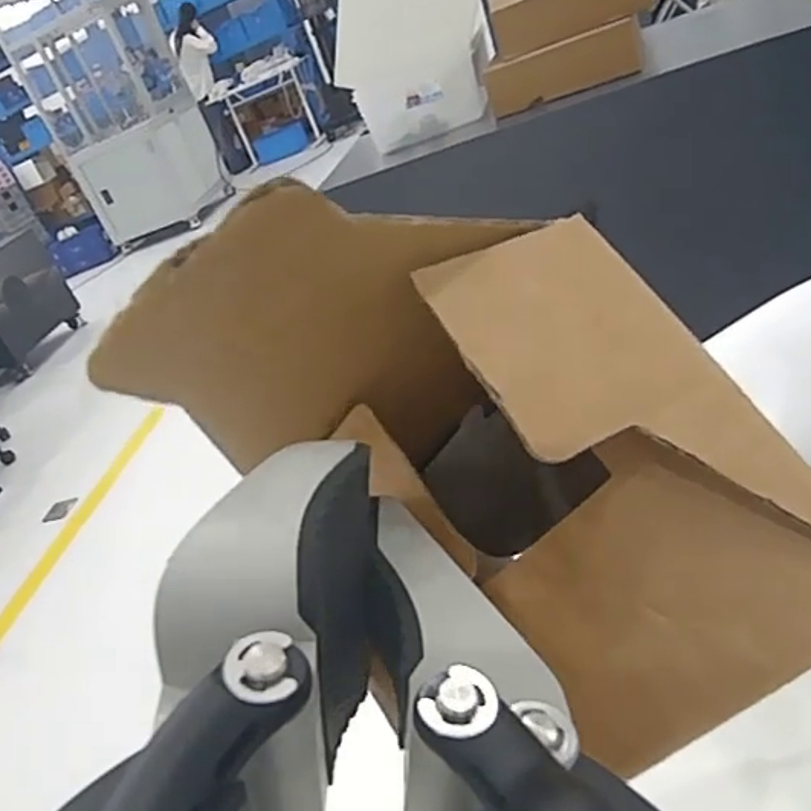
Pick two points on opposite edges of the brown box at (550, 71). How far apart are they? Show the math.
Actual size ≈ 20.9 cm
Endpoints: (488, 93), (640, 42)
Apparent size = sqrt((640 - 488)^2 + (93 - 42)^2) = 160 px
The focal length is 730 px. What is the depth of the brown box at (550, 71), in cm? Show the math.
Distance from the camera = focal length * actual size / apparent size = 730 * 20.9 / 160 = 95.4 cm
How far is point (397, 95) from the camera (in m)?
1.098
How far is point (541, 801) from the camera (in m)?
0.077
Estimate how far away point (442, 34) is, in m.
1.029
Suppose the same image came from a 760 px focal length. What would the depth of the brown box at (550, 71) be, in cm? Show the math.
Distance from the camera = focal length * actual size / apparent size = 760 * 20.9 / 160 = 99.3 cm
